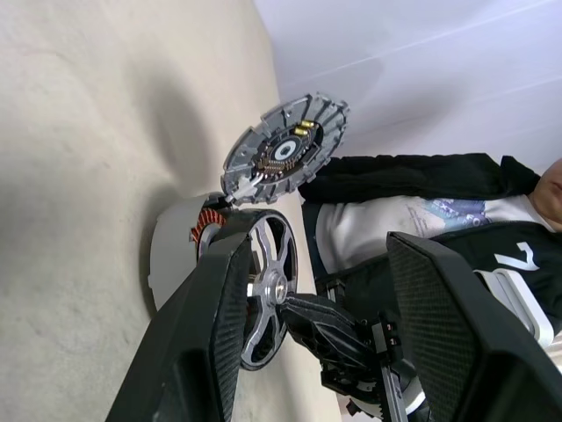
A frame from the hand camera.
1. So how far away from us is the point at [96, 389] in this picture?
It's about 5 in away.
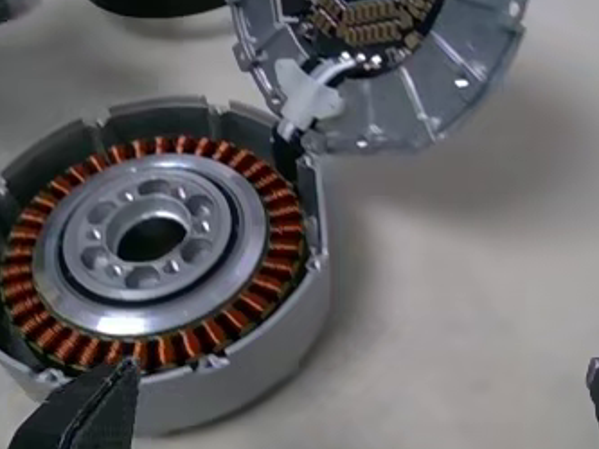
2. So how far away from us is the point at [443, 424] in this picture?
It's about 6 in away.
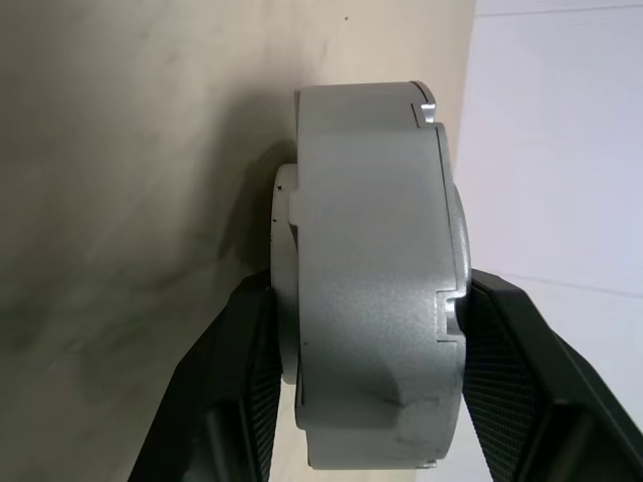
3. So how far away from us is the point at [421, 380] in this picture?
It's about 3 in away.
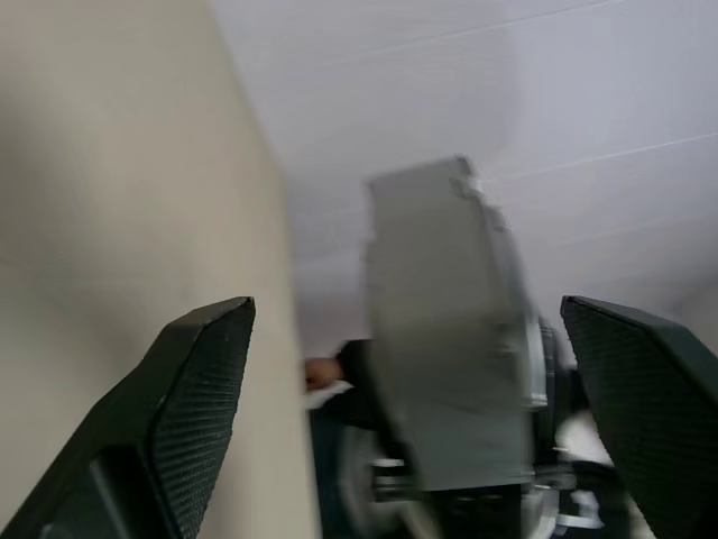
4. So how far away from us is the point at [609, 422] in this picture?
It's about 3 in away.
